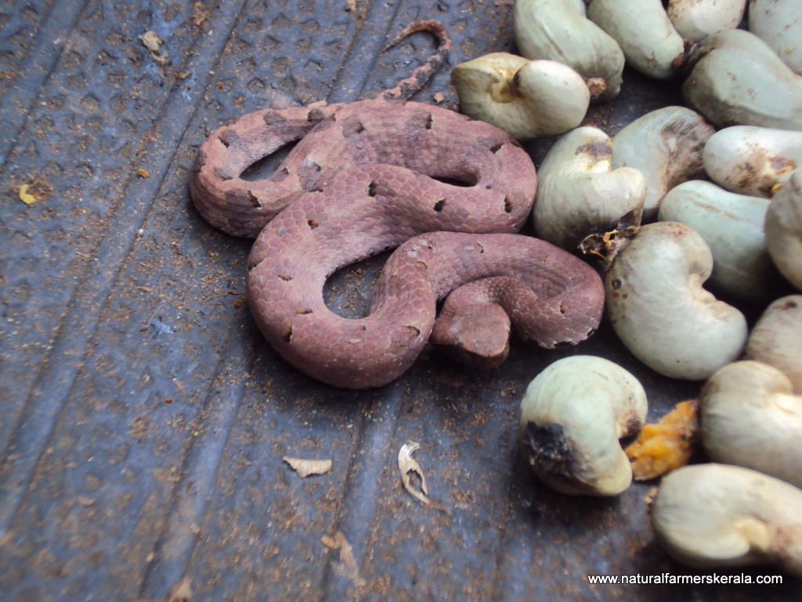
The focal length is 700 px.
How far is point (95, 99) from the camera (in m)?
0.186
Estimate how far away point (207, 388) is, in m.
0.165
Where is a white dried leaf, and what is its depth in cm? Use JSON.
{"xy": [412, 468], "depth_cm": 16.0}
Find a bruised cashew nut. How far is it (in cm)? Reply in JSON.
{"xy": [672, 303], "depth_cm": 15.6}
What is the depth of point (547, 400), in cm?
14.5
